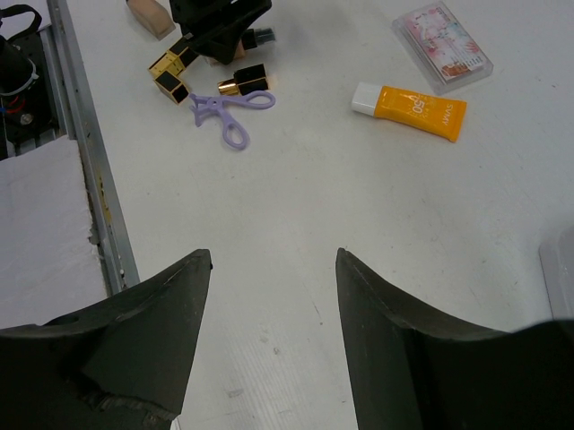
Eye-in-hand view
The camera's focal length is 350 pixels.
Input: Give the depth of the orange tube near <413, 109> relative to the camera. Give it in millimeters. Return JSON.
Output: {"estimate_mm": 365}
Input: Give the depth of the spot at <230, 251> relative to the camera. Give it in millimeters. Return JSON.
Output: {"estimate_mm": 365}
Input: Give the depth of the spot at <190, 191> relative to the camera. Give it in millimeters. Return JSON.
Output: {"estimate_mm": 399}
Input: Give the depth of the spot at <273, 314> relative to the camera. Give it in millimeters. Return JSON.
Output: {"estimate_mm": 334}
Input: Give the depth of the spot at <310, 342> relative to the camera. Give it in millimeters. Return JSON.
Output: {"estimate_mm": 320}
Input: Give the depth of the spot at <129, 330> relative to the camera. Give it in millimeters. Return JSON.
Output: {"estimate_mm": 76}
